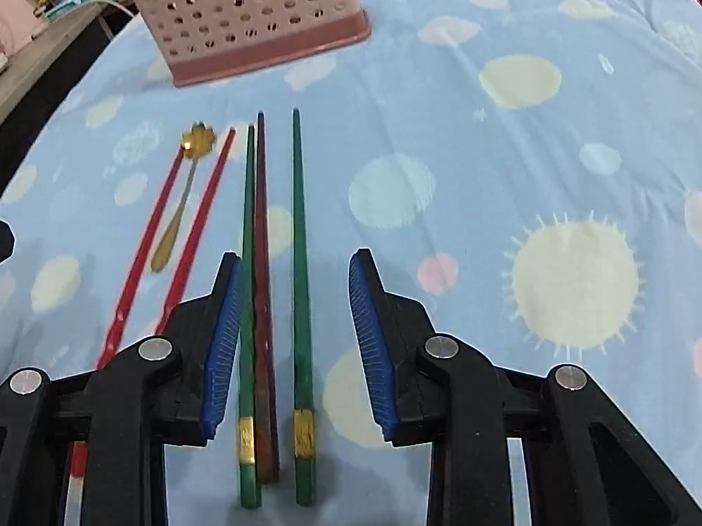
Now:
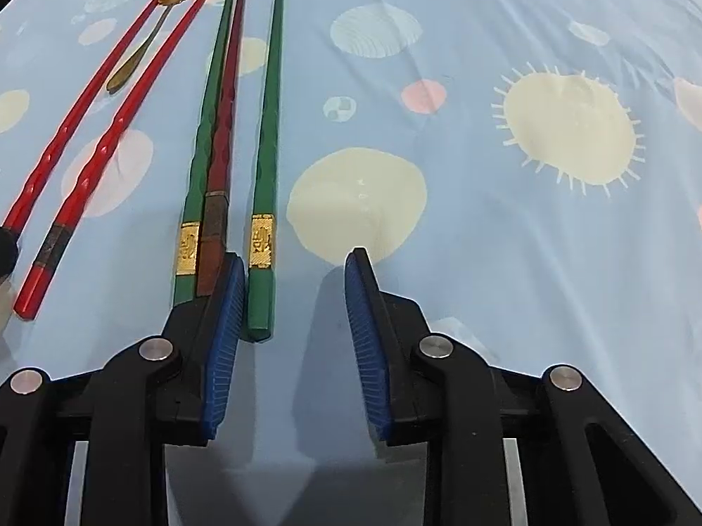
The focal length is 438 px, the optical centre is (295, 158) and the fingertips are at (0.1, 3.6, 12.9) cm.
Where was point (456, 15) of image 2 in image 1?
[467, 157]
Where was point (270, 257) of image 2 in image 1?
[311, 447]
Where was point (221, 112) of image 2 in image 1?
[258, 307]
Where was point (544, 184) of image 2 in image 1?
[543, 358]
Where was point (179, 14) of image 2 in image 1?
[206, 173]
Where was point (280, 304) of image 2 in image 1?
[320, 477]
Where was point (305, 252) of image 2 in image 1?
[340, 437]
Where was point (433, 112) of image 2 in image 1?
[446, 291]
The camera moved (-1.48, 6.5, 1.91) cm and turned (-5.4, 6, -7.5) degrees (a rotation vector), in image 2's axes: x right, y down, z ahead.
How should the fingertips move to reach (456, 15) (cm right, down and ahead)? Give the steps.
In image 1: (467, 157)
Lens distortion: too large to triangulate
Depth by eye ≈ 20.8 cm
Right of the camera ≈ 8.3 cm
Down from the camera ≈ -7.5 cm
Offset = (right, down, depth) - fingertips = (8.3, -7.5, 20.8) - (0.1, 3.6, 12.9) = (8.2, -11.1, 7.9) cm
Between the fingers? no
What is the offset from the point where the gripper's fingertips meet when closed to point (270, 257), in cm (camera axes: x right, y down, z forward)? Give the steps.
In image 1: (311, 447)
Lens distortion: too large to triangulate
Depth by eye ≈ 13.2 cm
Right of the camera = (x - centre x) · depth / focal length = (270 - 295) · 13.2 / 438 = -0.8 cm
Down from the camera = (y - centre y) · depth / focal length = (257 - 158) · 13.2 / 438 = 3.0 cm
Offset = (right, down, depth) - fingertips = (-0.8, 3.0, 13.2) - (0.1, 3.6, 12.9) = (-0.9, -0.6, 0.3) cm
Between the fingers? yes
